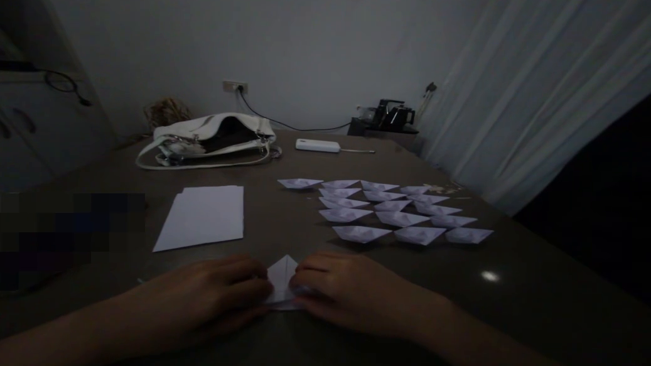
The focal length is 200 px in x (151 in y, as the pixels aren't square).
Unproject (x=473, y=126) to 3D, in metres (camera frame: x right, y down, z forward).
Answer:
(0.868, -0.448, 1.189)

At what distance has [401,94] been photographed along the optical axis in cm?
139.2

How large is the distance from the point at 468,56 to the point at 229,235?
176.0cm

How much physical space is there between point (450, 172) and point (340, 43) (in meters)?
1.28

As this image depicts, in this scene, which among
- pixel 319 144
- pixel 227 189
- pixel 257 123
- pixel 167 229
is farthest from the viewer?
pixel 319 144

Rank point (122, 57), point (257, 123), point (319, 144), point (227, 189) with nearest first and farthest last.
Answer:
point (227, 189)
point (257, 123)
point (319, 144)
point (122, 57)

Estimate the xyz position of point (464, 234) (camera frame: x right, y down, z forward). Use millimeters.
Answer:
(228, 111, 358)

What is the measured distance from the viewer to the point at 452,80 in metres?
1.31

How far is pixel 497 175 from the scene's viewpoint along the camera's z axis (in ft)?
3.33

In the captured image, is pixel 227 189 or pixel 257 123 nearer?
pixel 227 189

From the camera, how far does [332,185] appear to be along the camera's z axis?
0.43m

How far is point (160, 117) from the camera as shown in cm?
109.1

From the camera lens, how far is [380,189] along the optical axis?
0.46m

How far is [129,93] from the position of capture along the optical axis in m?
0.99

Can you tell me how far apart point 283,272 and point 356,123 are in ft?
4.67

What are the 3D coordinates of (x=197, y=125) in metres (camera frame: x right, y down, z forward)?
(-0.365, -0.217, 0.531)

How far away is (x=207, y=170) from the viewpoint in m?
0.49

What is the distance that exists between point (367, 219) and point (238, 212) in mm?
221

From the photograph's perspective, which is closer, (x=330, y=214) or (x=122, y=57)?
(x=330, y=214)

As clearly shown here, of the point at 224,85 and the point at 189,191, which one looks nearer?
the point at 189,191

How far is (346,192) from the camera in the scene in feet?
1.37

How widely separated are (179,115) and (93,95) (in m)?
0.35

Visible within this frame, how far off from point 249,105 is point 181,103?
39.3cm
